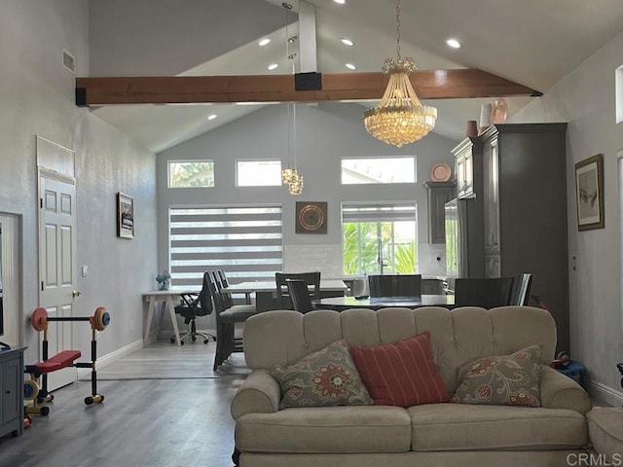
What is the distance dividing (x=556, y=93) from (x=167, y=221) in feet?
22.1

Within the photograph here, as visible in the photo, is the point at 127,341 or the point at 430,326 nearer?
the point at 430,326

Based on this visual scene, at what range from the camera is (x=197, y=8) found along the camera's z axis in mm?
7684

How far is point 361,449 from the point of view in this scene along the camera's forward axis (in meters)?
3.04

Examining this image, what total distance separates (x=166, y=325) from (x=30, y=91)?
5.65 m

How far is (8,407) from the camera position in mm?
4520

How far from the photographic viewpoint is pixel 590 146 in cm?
563

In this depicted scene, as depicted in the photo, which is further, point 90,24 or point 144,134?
point 144,134

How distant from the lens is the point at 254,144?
36.5ft

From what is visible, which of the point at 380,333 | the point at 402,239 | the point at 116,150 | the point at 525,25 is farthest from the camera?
the point at 402,239

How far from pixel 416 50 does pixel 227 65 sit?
244cm

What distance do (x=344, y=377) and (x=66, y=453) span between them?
203 centimetres

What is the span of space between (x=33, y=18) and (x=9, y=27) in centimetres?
56

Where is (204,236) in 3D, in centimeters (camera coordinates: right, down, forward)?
(-177, 6, 1118)

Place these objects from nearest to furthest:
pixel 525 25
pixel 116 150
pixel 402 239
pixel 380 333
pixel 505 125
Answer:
1. pixel 380 333
2. pixel 525 25
3. pixel 505 125
4. pixel 116 150
5. pixel 402 239

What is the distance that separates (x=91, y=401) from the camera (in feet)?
18.6

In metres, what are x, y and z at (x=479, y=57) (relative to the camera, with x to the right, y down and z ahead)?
(1.65, -1.73, 6.61)

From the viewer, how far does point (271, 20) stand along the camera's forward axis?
7.90 m

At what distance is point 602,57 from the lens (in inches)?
208

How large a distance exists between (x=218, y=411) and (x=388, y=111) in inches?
108

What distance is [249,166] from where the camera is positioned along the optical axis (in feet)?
36.7

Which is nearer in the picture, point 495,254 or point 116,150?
point 495,254

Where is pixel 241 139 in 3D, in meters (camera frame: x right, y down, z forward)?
(-1.15, -1.55, 11.12)
